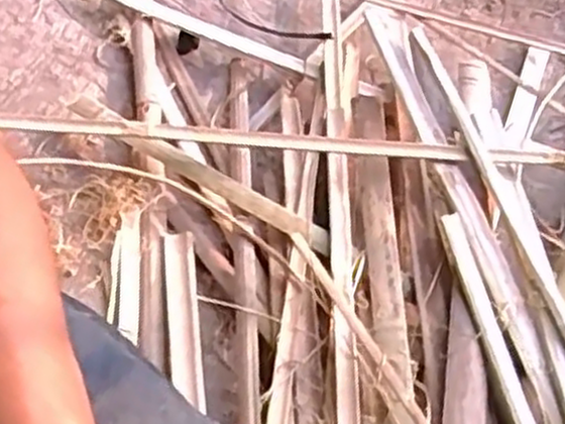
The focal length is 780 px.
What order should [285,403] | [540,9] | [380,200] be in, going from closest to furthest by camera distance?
[285,403] < [380,200] < [540,9]

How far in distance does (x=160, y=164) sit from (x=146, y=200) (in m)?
0.042

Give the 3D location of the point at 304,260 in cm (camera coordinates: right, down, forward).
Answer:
(2.1, 4.7, 76.8)

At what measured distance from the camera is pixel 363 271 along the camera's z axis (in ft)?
2.563

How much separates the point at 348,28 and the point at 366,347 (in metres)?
0.446

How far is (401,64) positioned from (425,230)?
18.7cm

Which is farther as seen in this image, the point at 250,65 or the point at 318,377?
the point at 250,65

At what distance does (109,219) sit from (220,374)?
20.0 cm

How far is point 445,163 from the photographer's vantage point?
788mm

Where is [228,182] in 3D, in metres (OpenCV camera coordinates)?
(-0.056, -0.032, 0.826)

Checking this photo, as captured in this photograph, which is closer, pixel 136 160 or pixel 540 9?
pixel 136 160

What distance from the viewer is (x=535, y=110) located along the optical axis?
0.933 m

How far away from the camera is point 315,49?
3.051ft

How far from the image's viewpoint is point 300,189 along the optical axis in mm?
844

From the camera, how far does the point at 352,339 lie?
72.1 centimetres

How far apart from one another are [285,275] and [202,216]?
0.434ft

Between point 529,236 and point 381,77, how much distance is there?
313 millimetres

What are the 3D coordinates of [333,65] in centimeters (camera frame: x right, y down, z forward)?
(6.0, -17.3, 91.0)

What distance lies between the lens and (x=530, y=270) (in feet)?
2.413

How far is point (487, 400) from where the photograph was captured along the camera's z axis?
68.9 centimetres

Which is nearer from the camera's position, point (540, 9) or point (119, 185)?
point (119, 185)

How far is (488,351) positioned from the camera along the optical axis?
71.0 cm

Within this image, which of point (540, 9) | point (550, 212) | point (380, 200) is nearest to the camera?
point (380, 200)
